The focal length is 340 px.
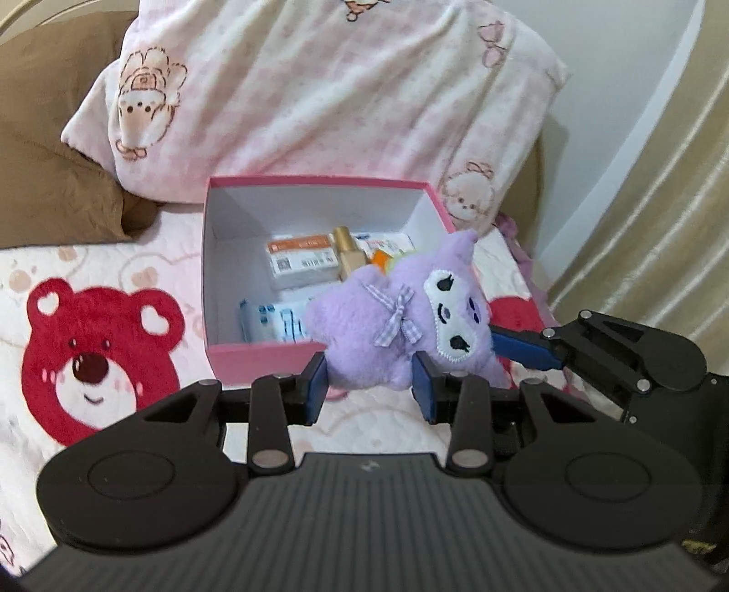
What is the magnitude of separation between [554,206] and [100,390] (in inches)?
42.15

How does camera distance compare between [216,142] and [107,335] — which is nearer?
[107,335]

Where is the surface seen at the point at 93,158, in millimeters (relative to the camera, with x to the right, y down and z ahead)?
(-343, -155, 303)

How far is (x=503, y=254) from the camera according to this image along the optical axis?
55.2 cm

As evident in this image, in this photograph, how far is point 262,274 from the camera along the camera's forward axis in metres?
0.412

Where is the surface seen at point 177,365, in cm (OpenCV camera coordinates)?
(-20.5, 9.0, 32.1)

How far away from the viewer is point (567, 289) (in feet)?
2.320

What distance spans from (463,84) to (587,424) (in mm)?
443

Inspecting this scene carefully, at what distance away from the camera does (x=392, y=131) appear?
419 millimetres

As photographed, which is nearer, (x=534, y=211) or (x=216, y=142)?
(x=216, y=142)

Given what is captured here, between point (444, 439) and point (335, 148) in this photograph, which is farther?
point (335, 148)

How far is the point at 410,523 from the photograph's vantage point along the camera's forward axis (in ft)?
0.142

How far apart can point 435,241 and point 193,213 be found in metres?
0.338

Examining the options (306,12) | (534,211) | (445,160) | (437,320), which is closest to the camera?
(437,320)

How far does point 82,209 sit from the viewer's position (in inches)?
12.32

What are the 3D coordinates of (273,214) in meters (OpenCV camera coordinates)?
(-0.118, -0.085, 0.413)

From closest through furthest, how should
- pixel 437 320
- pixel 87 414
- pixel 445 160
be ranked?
pixel 437 320
pixel 87 414
pixel 445 160

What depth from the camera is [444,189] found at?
47.7 centimetres

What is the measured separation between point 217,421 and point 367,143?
1.344 ft

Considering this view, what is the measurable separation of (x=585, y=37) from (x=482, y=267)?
1.867 ft

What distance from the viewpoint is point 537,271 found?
97.5cm

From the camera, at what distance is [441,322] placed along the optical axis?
0.166m

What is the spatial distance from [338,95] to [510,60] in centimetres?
24.8
